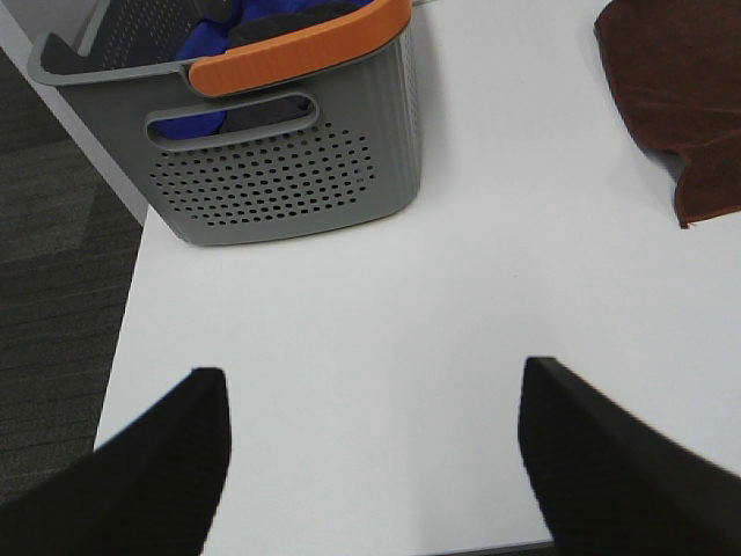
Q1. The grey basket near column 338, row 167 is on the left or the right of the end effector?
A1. Left.

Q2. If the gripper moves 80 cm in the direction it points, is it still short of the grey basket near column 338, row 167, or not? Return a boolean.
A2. False

